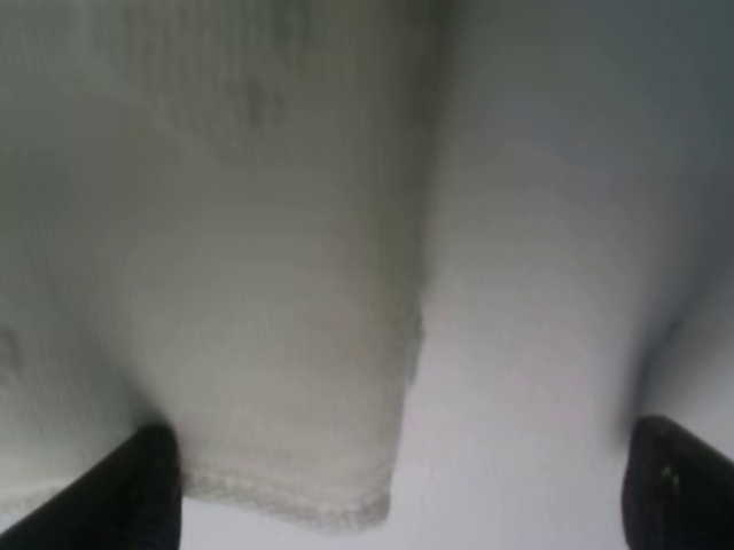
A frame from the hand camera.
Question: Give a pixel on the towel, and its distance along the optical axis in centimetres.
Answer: (x=288, y=345), 11.4 cm

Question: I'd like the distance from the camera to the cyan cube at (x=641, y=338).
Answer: no cyan cube in view

